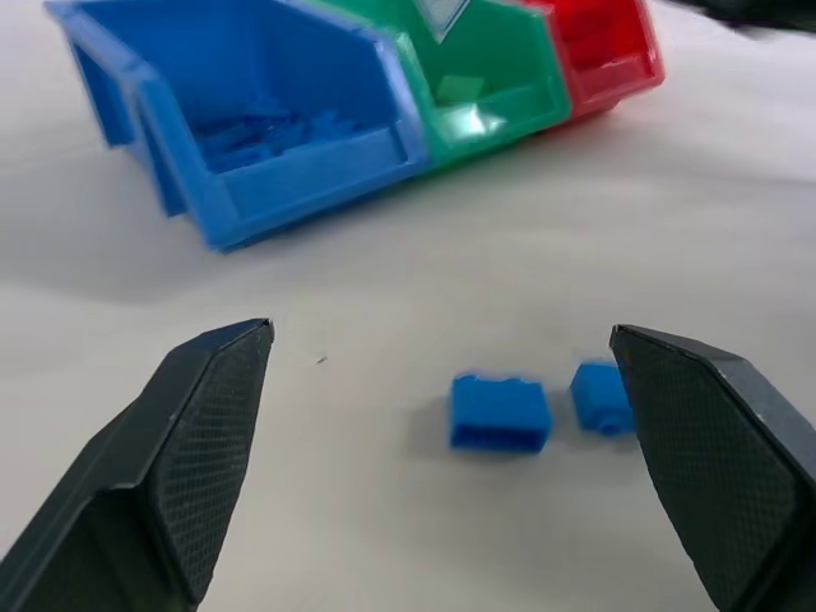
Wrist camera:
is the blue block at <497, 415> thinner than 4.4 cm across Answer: Yes
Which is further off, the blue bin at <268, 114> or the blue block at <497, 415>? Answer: The blue bin
